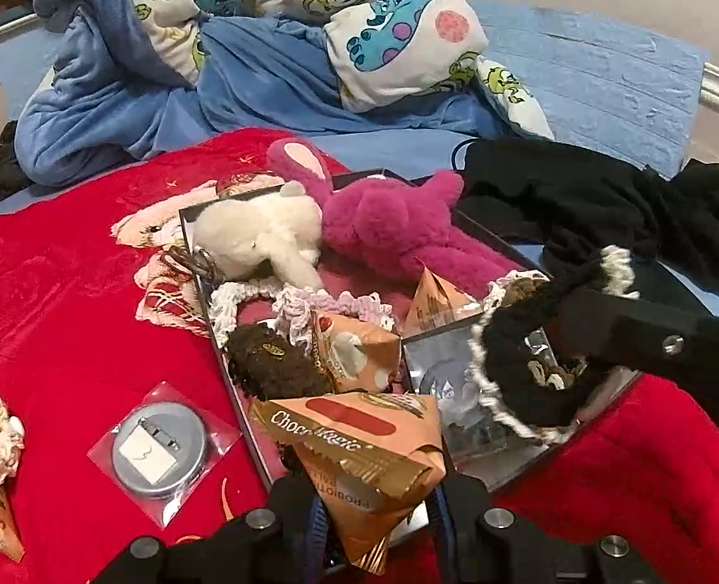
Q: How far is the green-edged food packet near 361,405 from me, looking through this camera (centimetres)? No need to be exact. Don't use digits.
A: No green-edged food packet in this image.
Q: Locate the cream plush with one point.
A: 254,237
Q: Depth to point 396,377, please. (in centimetres) No need to be exact. Don't use digits.
A: Eighteen centimetres.
Q: How much further from the lens than the magenta plush rabbit near 394,218 is point 567,92 (centimetres)? No need to be exact. Don't use digits.
A: Fifty-one centimetres.
Q: Estimate depth: the shallow black-rimmed tray near 508,476. (in centimetres) No need to be exact. Don't use digits.
A: Sixteen centimetres.
Q: Locate the red blanket with one point.
A: 57,288
